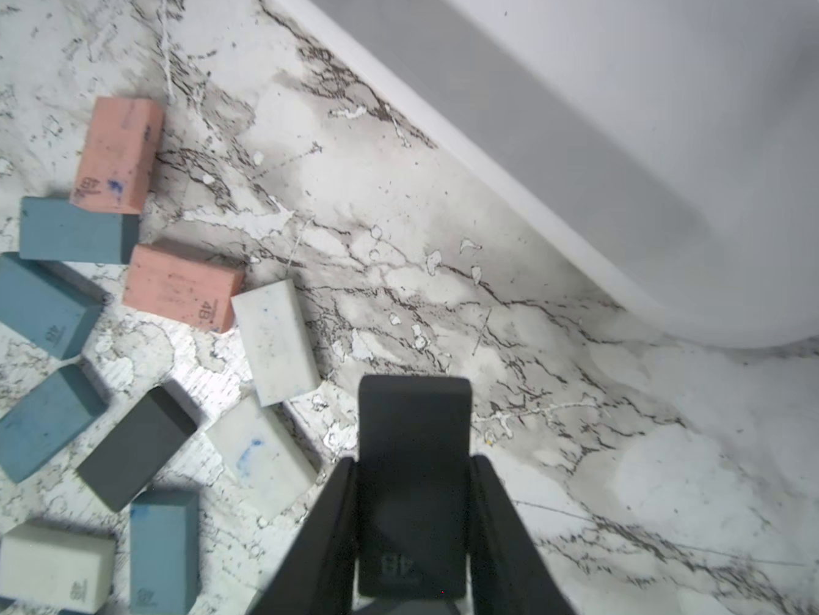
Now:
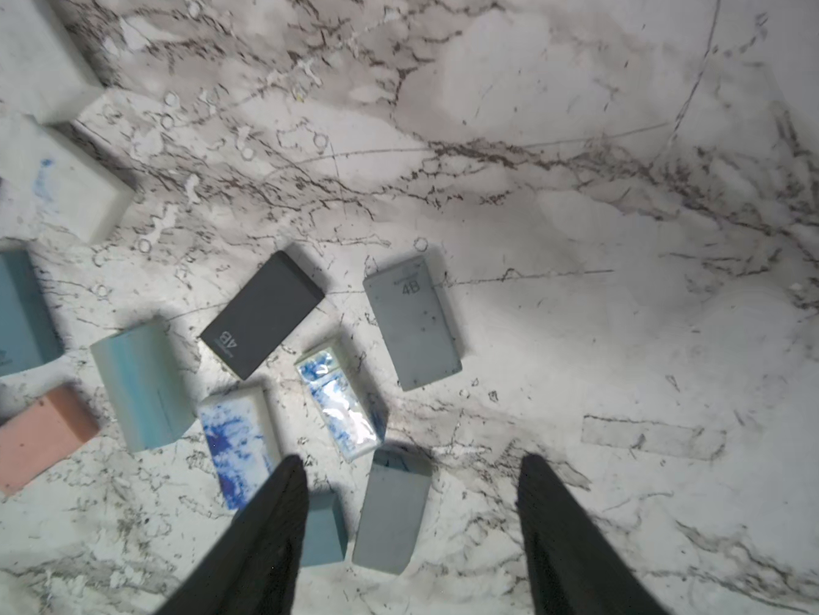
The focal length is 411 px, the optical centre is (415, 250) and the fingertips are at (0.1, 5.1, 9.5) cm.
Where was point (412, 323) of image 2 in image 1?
out of view
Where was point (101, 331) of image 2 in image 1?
[240, 586]
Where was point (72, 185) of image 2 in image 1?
[272, 469]
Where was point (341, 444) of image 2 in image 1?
out of view
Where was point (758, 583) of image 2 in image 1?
out of view
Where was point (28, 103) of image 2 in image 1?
[256, 385]
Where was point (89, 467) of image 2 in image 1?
out of view
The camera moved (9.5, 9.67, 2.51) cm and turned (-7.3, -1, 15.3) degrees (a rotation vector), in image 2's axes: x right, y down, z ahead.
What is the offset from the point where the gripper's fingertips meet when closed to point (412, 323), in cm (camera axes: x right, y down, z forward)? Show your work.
Same point in image 1: out of view, so can't triangulate
Depth ≈ 15.7 cm
Right of the camera ≈ -0.1 cm
Down from the camera ≈ 2.6 cm
Offset = (right, down, depth) - fingertips = (-0.1, 2.6, 15.7) - (0.1, 5.1, 9.5) = (-0.2, -2.5, 6.2) cm
If I closed now, would that point be between the fingertips? no
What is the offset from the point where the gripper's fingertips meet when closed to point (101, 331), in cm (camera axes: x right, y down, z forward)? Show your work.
Same point in image 1: (240, 586)
Lens distortion: small
Corrected for the turn = (240, 586) rotated by (7.3, 1, -15.3) degrees = (343, 534)
Shift in x = 343 - 101 = 242 px
Pixels from centre = 343 - 415 = -72 px
Depth = (focal length · move right - pixels from centre · move ahead) / shift = (411 · 9.5 - (-72) · 2.51) / 242 = (3904.5 - (-180.72)) / 242 = 4085.22 / 242 = 16.9 cm
Right of the camera ≈ -12.9 cm
Down from the camera ≈ 3.1 cm
Offset = (right, down, depth) - fingertips = (-12.9, 3.1, 16.9) - (0.1, 5.1, 9.5) = (-13.0, -2.0, 7.4) cm
If I closed now, would that point be between the fingertips? no
